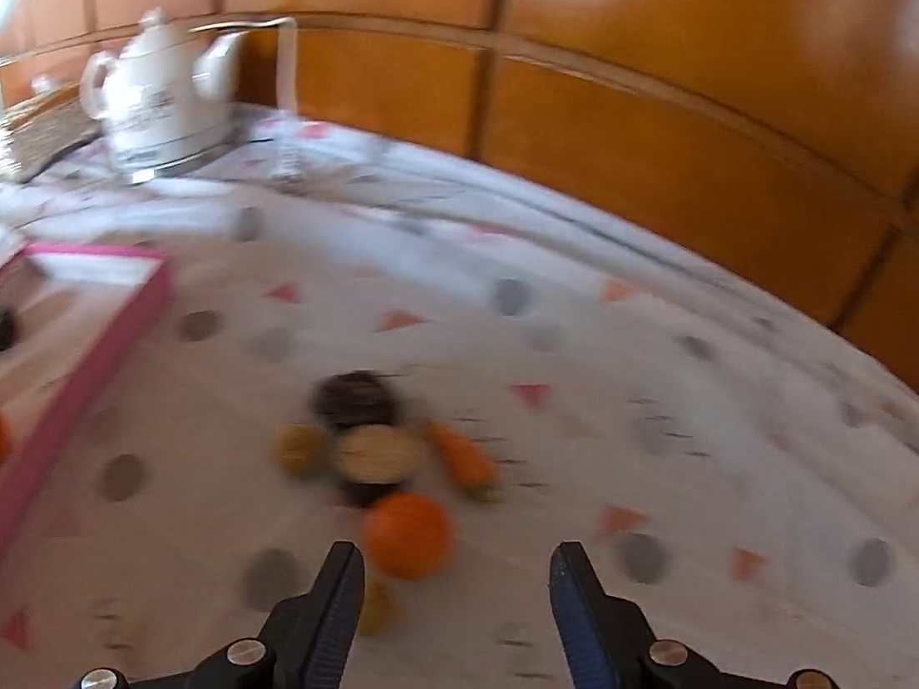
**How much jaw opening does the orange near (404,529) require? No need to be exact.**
4 cm

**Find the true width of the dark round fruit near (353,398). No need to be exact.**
4 cm

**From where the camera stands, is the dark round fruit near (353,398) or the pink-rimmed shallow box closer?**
the dark round fruit

